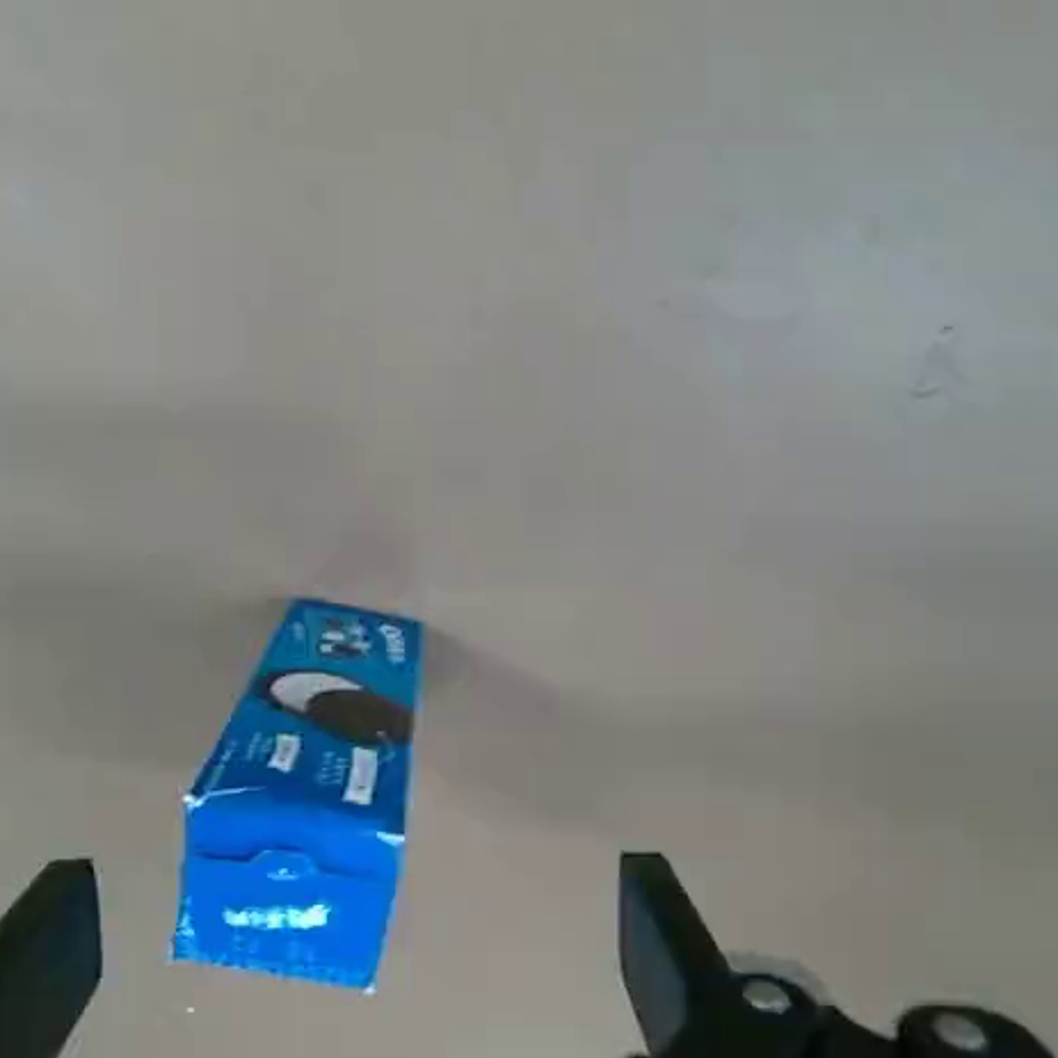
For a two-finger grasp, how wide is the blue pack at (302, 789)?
Just about 6.0 cm.

